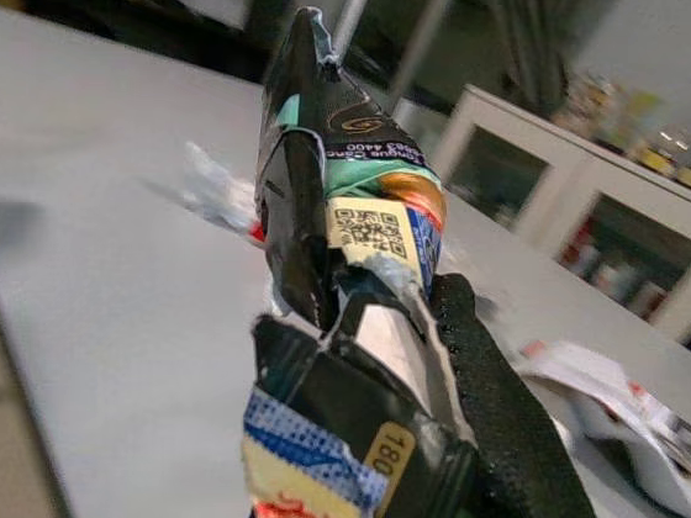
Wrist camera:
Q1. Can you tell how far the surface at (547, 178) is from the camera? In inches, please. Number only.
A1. 43.2

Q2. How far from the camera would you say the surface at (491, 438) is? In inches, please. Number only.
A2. 2.5

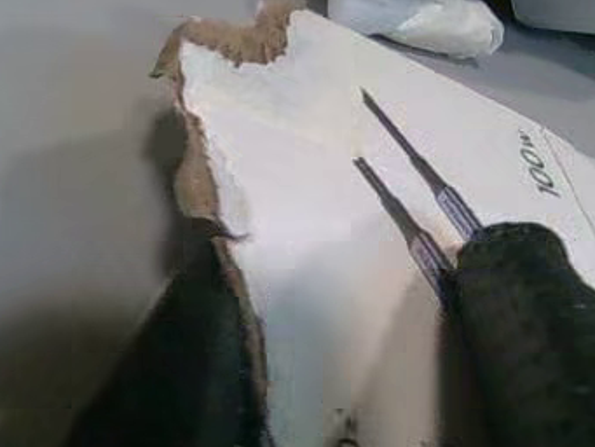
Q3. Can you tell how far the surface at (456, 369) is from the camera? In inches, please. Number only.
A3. 3.7

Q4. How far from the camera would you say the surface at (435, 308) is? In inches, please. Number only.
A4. 3.9

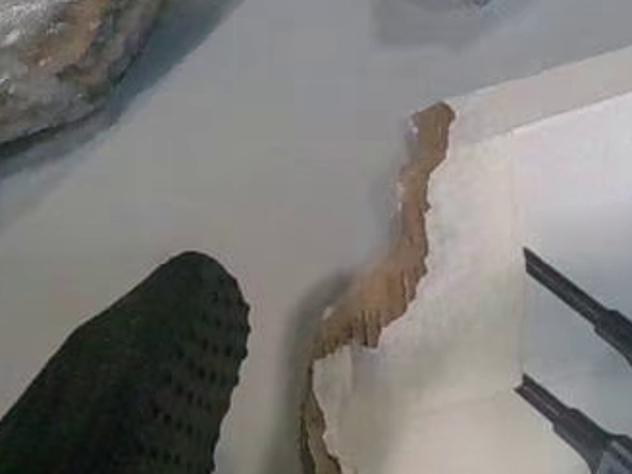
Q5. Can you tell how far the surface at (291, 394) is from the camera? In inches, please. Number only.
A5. 4.8

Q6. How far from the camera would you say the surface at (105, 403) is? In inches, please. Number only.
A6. 2.7

